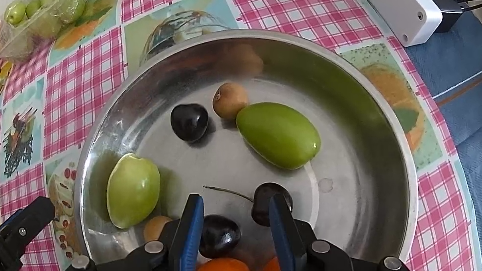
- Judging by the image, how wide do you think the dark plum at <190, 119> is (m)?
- 0.028 m
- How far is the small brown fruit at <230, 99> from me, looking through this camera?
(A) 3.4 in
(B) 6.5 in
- B
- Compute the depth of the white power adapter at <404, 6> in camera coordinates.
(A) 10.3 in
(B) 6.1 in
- B
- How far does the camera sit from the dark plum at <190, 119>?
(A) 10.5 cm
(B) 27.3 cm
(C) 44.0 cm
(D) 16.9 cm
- D
